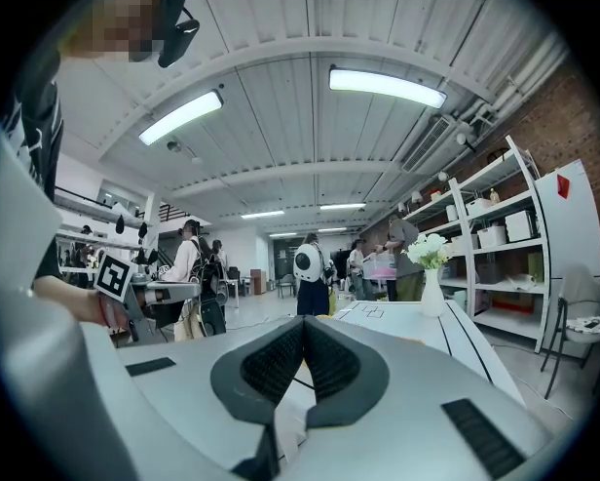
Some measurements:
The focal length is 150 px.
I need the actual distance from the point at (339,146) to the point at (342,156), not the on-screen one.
My estimate is 0.9 feet.

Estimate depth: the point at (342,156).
About 8.1 feet from the camera.

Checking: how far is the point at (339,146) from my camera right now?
The depth is 7.3 feet.

